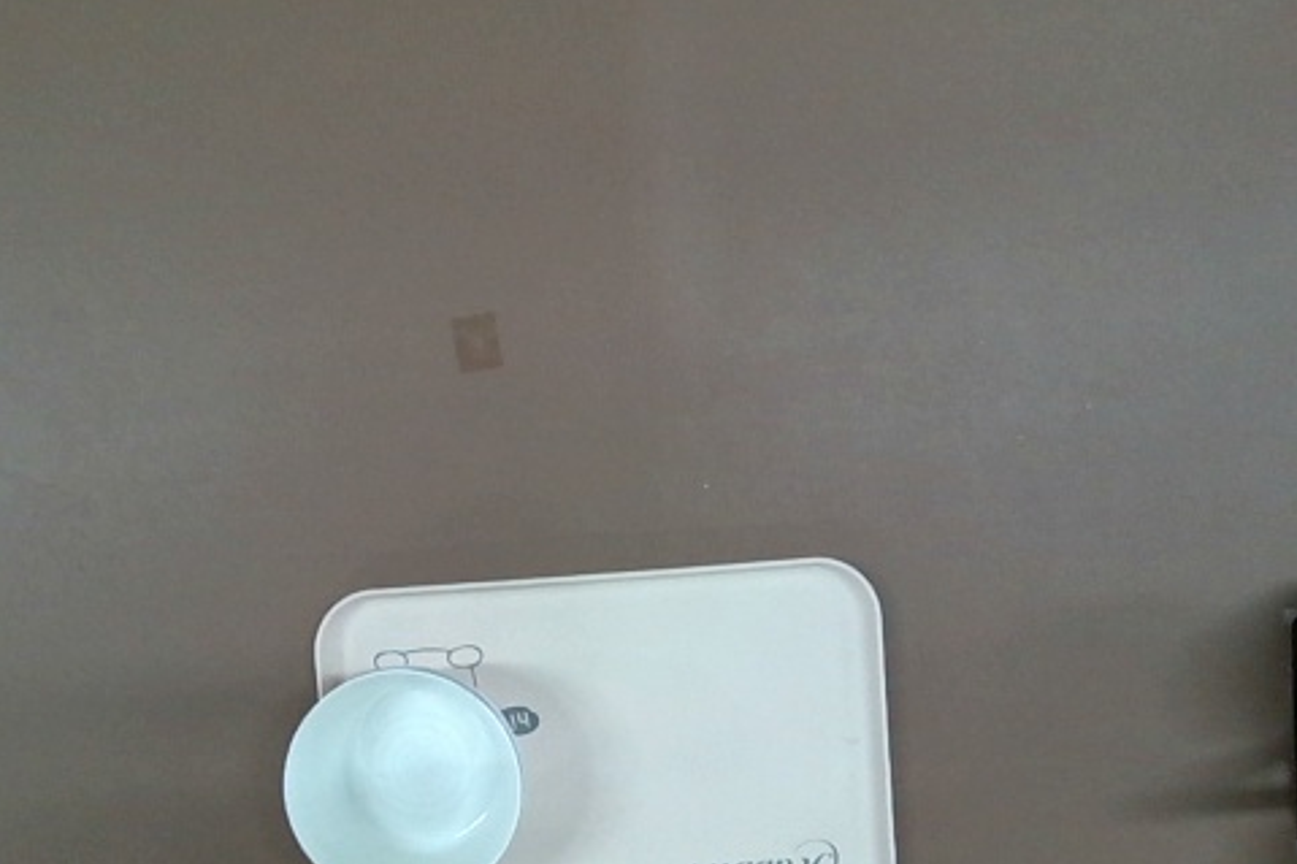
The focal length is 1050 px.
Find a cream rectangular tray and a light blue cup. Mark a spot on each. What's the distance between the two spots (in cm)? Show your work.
Cream rectangular tray: pixel (697, 713), depth ≈ 57.4 cm
Light blue cup: pixel (402, 767), depth ≈ 56.3 cm
Offset across the image ≈ 16.2 cm
Depth offset = 57.4 - 56.3 = 1.1 cm
Total distance = sqrt(offset across the image^2 + depth offset^2) = sqrt(16.2^2 + 1.1^2) = 16.2 cm
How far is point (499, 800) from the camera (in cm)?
54.0
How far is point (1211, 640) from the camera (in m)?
0.568
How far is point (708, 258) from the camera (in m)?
0.563
